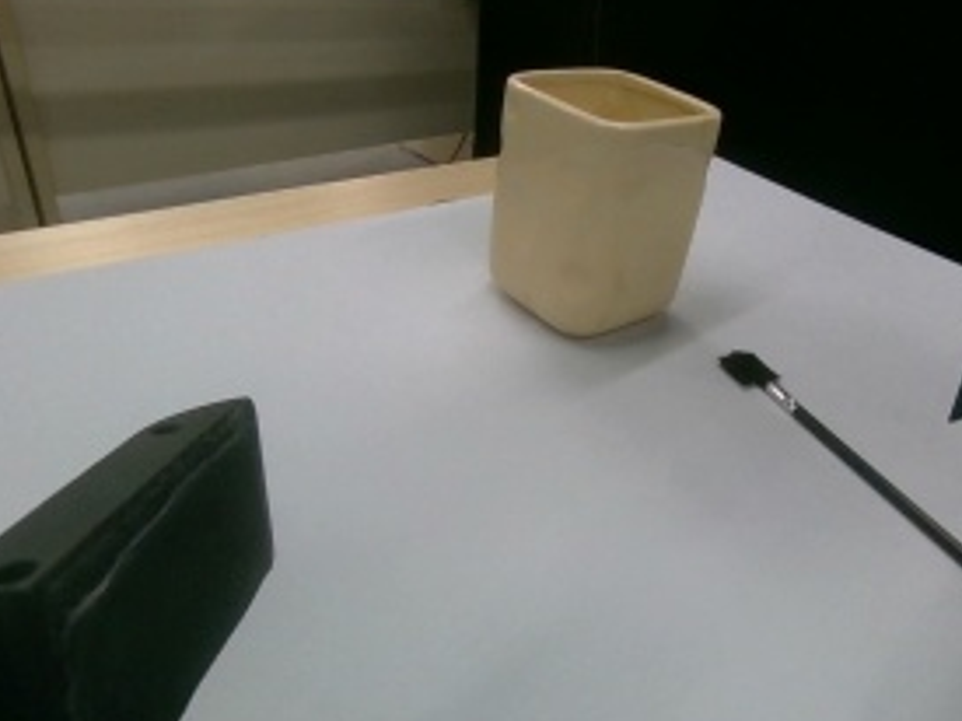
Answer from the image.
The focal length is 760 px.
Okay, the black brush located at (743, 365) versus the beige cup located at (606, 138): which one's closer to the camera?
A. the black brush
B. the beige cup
B

